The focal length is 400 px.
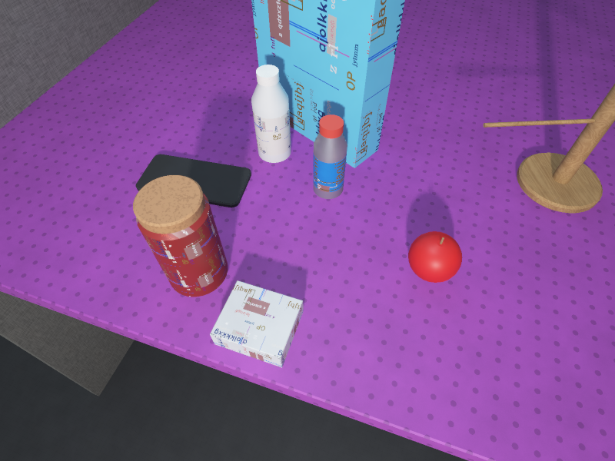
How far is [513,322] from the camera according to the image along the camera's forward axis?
46.3cm

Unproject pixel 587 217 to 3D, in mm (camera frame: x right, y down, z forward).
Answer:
(387, -18, 555)

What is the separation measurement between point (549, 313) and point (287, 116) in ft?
1.373

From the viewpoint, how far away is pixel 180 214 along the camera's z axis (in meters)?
0.378

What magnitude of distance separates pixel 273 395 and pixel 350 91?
2.990 ft

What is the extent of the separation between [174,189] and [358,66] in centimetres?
26.7

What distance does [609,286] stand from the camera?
490mm

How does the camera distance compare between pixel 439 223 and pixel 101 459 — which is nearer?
pixel 439 223

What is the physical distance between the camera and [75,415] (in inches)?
43.81

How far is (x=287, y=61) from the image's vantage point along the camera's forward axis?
0.578 metres

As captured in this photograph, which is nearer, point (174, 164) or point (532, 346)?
point (532, 346)

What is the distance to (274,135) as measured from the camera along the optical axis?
580mm

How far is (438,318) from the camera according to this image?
0.466 meters

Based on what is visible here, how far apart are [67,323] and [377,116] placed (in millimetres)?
853

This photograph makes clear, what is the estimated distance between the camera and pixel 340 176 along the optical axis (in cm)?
54.8

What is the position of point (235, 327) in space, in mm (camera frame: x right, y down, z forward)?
(-77, 104, 429)

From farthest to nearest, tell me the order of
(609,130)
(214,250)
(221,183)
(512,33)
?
(512,33) > (609,130) > (221,183) > (214,250)

